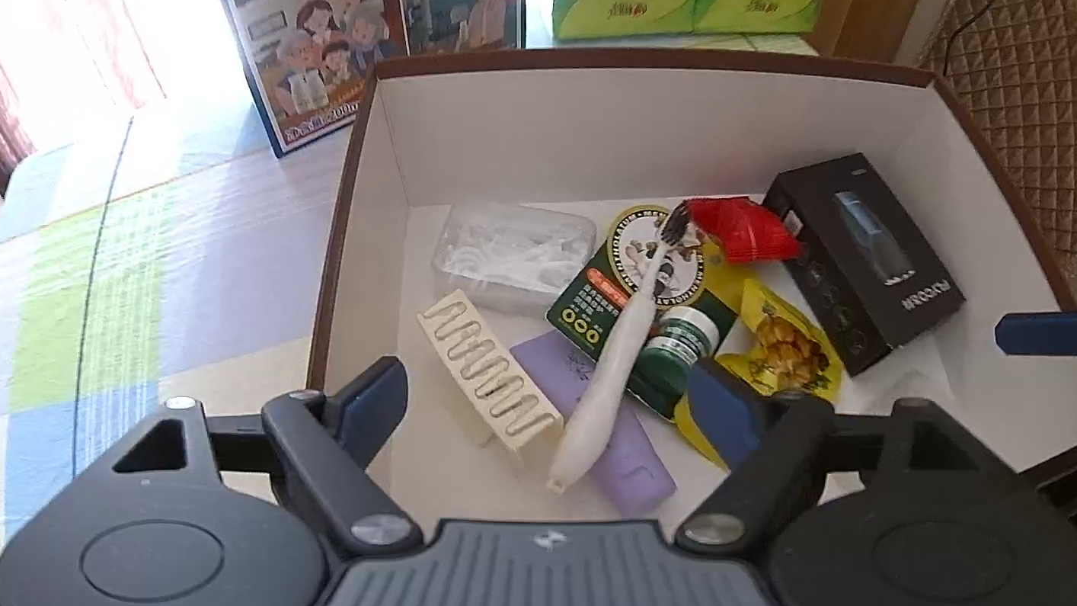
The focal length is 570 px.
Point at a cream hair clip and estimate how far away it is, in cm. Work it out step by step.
Pixel: (489, 379)
Edge pixels: (462, 392), (511, 353)
Size in pixels = √((511 − 462)² + (392 − 353)²) = 63 px
Actual size ≈ 2.9 cm
Distance = focal length × actual size / size in pixels = 570 × 2.9 / 63 = 26.2 cm
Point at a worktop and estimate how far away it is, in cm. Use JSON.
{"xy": [142, 261], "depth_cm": 33.0}
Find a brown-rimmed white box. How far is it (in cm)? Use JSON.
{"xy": [378, 170], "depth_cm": 27.8}
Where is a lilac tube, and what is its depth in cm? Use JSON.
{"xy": [626, 456], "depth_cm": 25.2}
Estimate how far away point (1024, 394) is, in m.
0.219
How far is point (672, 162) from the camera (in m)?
0.347
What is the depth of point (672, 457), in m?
0.269
